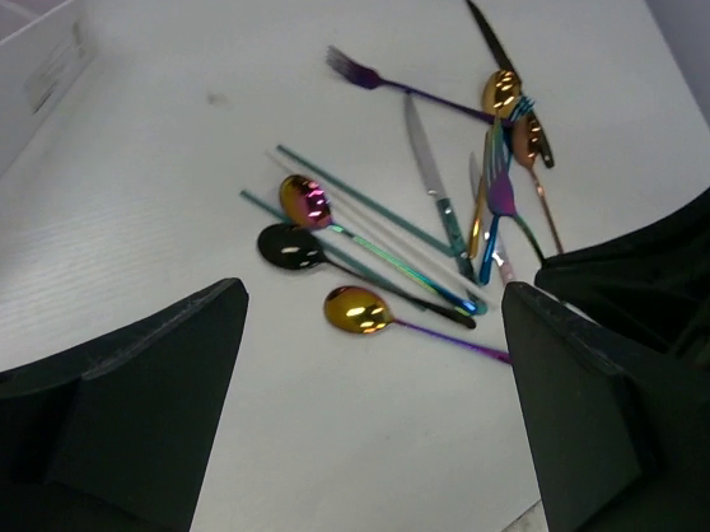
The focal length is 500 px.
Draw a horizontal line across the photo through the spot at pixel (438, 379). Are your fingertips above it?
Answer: yes
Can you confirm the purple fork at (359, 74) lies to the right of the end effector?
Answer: no
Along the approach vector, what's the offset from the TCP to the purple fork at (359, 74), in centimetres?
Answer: around 33.6 centimetres
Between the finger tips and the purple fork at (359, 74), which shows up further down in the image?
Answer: the finger tips
